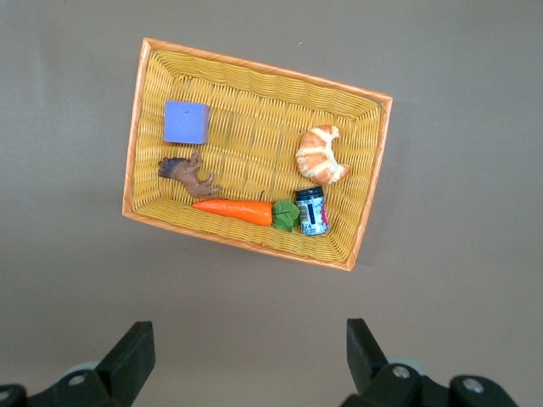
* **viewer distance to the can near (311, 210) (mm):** 539
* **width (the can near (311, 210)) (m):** 0.042
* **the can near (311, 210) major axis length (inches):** 3.0
